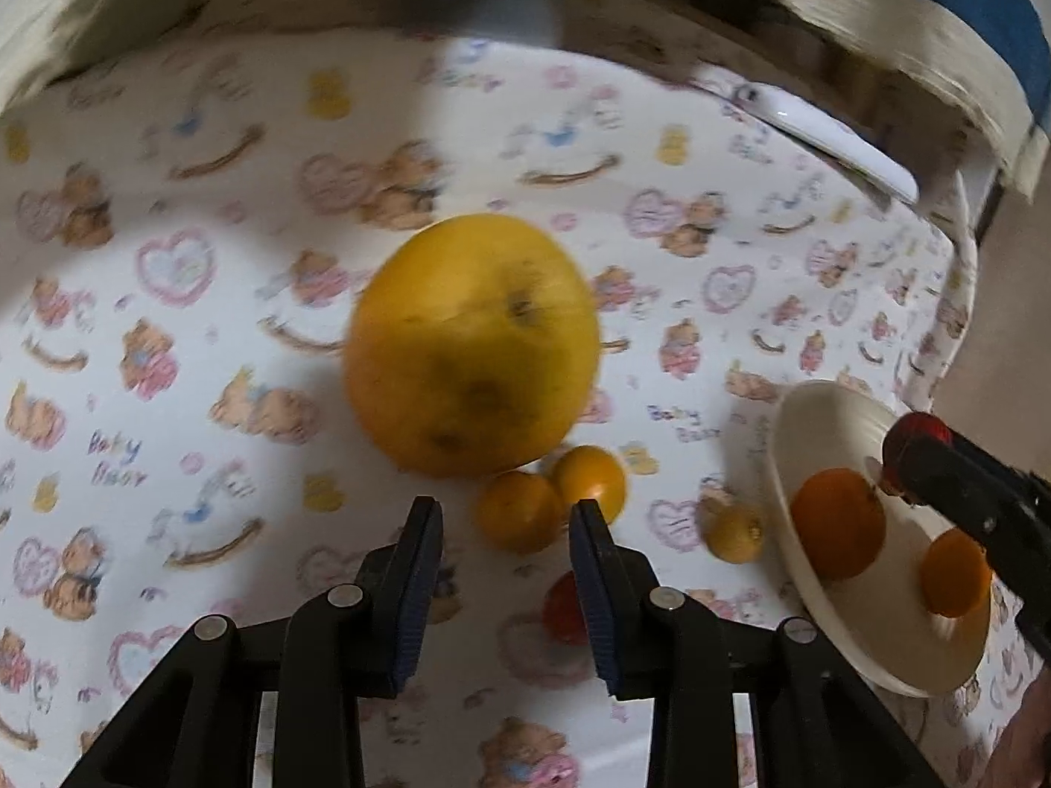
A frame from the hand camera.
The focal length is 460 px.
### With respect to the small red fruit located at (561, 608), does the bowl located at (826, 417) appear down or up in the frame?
Up

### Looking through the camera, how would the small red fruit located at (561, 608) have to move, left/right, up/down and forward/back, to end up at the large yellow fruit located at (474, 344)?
Left 2.5 cm; up 7.7 cm; back 0.7 cm

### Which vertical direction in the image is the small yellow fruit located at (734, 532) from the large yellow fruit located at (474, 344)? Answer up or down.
Down

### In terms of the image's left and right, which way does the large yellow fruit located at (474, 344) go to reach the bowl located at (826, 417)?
Right

